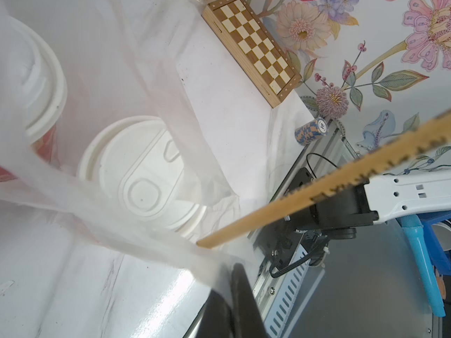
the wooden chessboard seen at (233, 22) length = 0.24 m
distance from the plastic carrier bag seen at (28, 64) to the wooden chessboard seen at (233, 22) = 0.43 m
